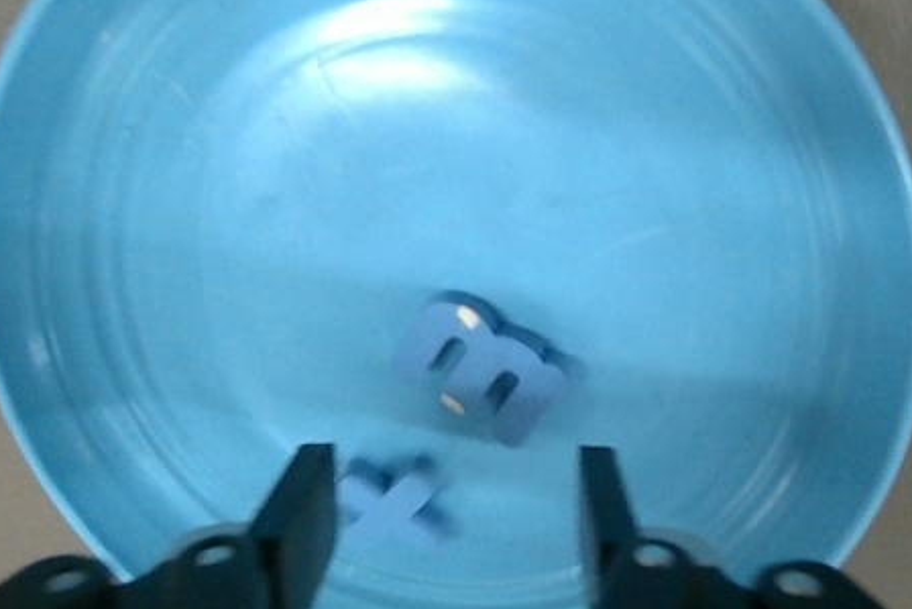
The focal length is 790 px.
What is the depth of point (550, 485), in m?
0.19
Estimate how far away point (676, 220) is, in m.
0.17
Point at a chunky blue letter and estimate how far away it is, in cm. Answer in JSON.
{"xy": [481, 367], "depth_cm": 17.7}
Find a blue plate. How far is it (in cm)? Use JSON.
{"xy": [212, 86], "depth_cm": 17.3}
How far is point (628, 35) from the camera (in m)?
0.16
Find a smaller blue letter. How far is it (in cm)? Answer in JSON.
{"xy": [393, 493], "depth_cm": 19.4}
